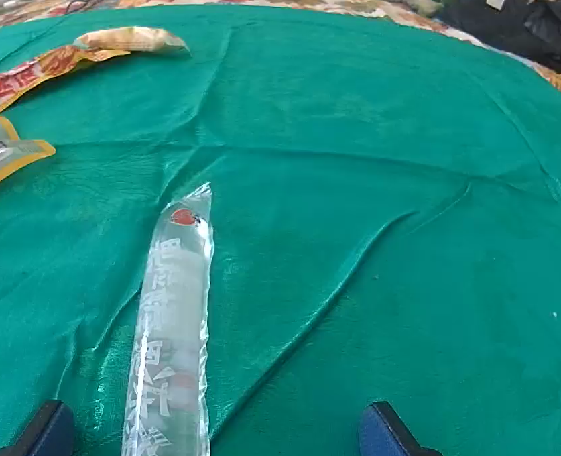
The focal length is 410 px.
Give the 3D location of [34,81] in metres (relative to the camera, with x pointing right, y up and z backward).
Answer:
(-0.179, 0.120, -0.262)

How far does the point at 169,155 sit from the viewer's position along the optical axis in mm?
207

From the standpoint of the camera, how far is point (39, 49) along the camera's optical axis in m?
0.357

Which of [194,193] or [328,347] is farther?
[194,193]

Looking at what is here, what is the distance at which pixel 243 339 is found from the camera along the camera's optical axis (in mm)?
131

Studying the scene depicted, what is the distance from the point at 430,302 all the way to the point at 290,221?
67mm

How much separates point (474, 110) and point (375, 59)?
0.345 ft

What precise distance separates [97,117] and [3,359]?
171 mm

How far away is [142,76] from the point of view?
286 mm

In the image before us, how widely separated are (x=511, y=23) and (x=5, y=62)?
1.171 meters

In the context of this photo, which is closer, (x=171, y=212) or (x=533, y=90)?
(x=171, y=212)

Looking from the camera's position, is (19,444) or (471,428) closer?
(19,444)

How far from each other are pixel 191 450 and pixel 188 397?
0.015 m

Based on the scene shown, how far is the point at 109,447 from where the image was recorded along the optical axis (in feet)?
0.321

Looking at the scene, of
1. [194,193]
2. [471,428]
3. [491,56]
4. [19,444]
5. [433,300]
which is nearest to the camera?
[19,444]

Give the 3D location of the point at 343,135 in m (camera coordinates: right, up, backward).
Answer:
(0.038, 0.054, -0.238)

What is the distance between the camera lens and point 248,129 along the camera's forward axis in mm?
231

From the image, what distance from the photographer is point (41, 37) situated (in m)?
0.394

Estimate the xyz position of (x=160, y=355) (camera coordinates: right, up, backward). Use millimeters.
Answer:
(-34, -36, -110)

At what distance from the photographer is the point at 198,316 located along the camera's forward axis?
12.8 centimetres

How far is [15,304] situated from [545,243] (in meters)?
0.254

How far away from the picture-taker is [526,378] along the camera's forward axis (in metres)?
0.132

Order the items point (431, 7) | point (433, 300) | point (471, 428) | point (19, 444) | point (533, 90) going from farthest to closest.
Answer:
point (431, 7) > point (533, 90) > point (433, 300) > point (471, 428) > point (19, 444)
